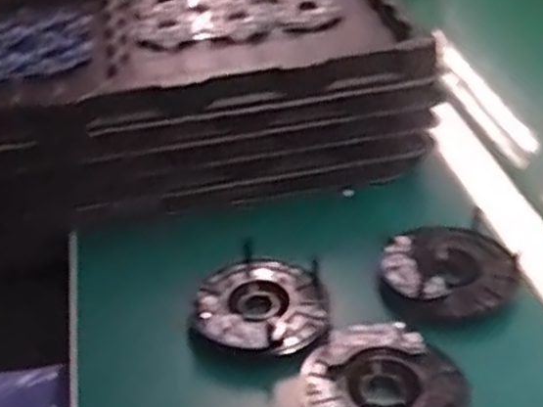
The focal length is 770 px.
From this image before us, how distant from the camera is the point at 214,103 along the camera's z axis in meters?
0.645

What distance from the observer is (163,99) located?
63.8 centimetres

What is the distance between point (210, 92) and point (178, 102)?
0.092 ft

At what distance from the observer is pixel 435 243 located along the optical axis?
2.000 feet

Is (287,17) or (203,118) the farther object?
(287,17)

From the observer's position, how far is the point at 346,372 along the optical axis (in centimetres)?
50.6

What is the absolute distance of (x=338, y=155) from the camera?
2.281 ft

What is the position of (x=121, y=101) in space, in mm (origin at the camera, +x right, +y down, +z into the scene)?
(-123, -84, 633)

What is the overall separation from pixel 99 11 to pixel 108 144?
21.3 cm

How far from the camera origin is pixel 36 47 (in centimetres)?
75.9

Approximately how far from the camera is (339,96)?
0.668 m

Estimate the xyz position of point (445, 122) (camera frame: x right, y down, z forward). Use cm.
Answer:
(15.3, -7.0, 69.7)

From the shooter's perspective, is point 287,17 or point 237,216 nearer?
point 237,216

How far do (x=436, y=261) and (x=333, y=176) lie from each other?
0.150m

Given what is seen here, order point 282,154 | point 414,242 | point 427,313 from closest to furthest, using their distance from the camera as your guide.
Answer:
point 427,313 < point 414,242 < point 282,154

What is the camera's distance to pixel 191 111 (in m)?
0.644

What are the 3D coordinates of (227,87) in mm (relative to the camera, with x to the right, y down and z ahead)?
(-37, -95, 642)

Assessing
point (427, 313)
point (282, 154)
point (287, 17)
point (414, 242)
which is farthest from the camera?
point (287, 17)

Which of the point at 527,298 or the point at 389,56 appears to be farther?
the point at 389,56

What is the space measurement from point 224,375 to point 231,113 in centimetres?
23.1

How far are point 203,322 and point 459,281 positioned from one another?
192 millimetres

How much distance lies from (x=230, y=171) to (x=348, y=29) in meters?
0.194

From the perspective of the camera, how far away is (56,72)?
2.382 ft
